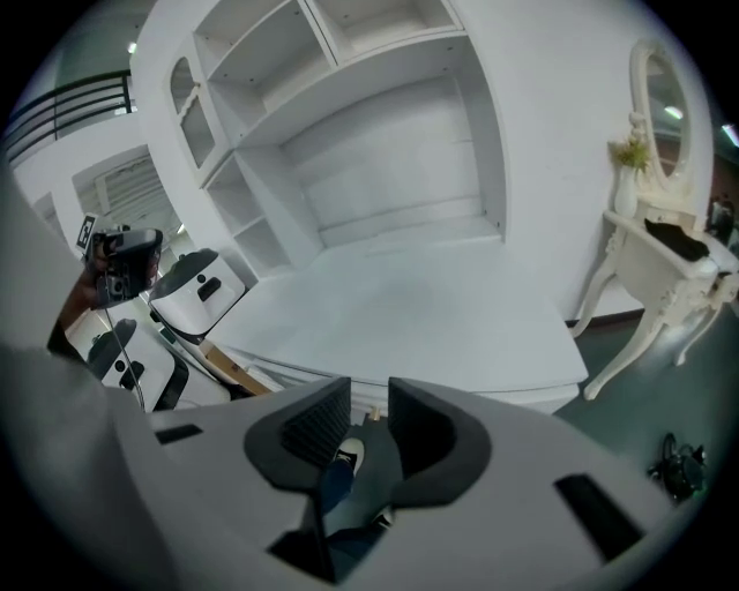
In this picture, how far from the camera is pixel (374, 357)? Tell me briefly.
The z-distance from the camera to pixel (374, 357) is 264 mm.
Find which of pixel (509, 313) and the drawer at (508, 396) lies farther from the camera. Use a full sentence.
Out of pixel (509, 313) and the drawer at (508, 396), the one further from the camera is pixel (509, 313).
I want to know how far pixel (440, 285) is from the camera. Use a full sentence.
From the viewpoint of this photo, pixel (440, 285) is 342 mm away.
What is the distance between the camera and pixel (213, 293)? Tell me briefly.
The image puts pixel (213, 293) at a depth of 851 mm.
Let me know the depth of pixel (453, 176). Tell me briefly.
The range from the camera to pixel (453, 176) is 488 mm.
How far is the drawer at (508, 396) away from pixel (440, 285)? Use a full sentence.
Taking depth into account, the drawer at (508, 396) and pixel (440, 285) are 233 mm apart.
